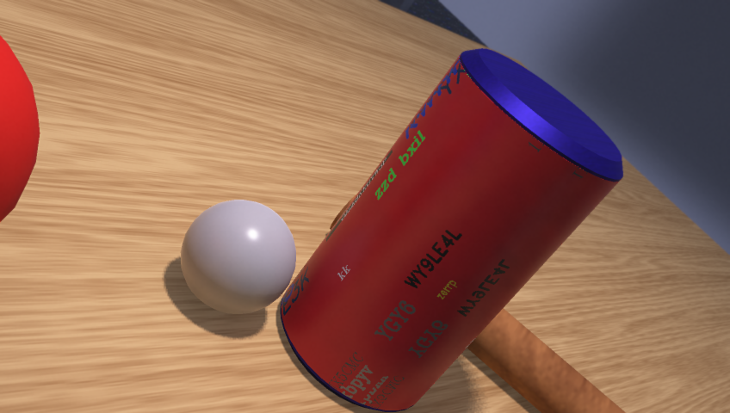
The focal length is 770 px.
distance from camera to the can near (446,231)? -> 0.238 meters.
distance from camera to the spot at pixel (415,104)? -> 0.608 meters.
distance from camera to the spot at pixel (366,233)? -> 0.254 meters.
distance from camera to the ball near (238,256)? -> 0.248 meters.
distance from camera to the spot at pixel (374,157)? -> 0.469 meters.
distance from camera to the spot at pixel (521,67)? -> 0.269 meters.
In this picture, how far from the camera is the spot at pixel (287,175)? -> 0.384 meters.
What's the distance from my viewpoint to the spot at pixel (476,47)? -> 0.952 meters.
